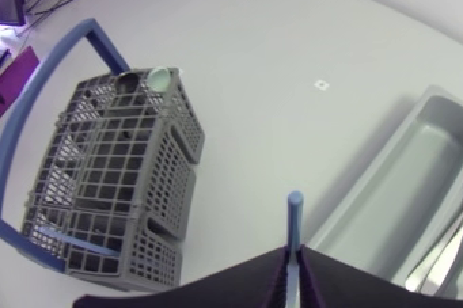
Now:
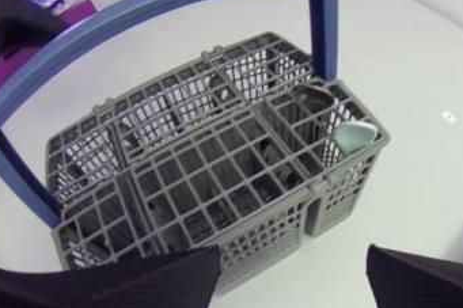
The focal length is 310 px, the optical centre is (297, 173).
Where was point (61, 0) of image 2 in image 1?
[8, 52]
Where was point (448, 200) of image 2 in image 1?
[315, 160]
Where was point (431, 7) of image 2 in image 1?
out of view
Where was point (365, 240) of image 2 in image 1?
[238, 207]
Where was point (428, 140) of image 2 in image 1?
[298, 110]
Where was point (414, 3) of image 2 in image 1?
out of view
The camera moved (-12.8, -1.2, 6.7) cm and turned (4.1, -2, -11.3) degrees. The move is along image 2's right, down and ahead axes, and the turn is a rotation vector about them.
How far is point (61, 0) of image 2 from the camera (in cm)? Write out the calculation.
In image 1: (8, 52)
Lens distortion: too large to triangulate
Depth ≈ 58.2 cm
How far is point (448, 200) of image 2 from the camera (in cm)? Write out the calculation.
In image 1: (315, 160)
Lens distortion: too large to triangulate
Depth ≈ 30.4 cm
